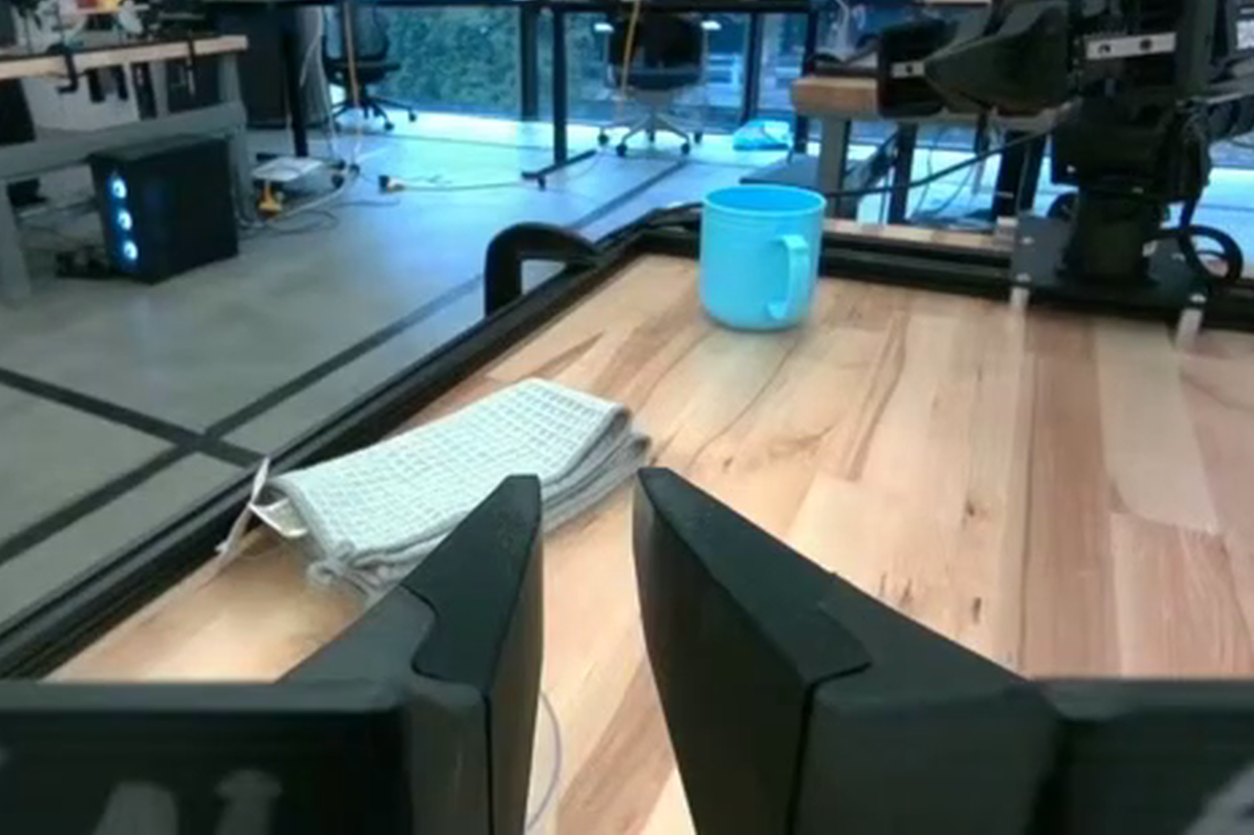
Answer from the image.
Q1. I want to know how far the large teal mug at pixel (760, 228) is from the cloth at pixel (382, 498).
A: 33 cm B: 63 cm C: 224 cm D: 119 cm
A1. A

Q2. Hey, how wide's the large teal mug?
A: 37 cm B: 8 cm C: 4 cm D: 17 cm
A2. B

